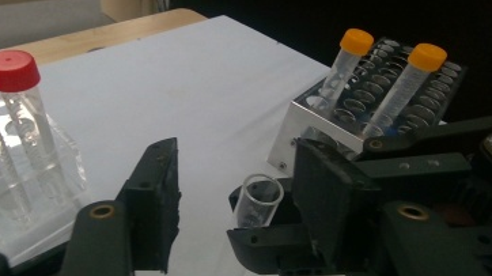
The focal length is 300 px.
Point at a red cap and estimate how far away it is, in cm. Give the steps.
Pixel: (11, 70)
Opposite edges: (5, 50), (18, 92)
Apparent span = √((18 − 5)² + (92 − 50)²) = 44 px
Physical span ≈ 2.0 cm
Depth = focal length × physical span ÷ apparent span = 300 × 2.0 ÷ 44 = 13.6 cm
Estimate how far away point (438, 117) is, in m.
0.255
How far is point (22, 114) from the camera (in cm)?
15.0
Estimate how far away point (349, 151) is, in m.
0.232
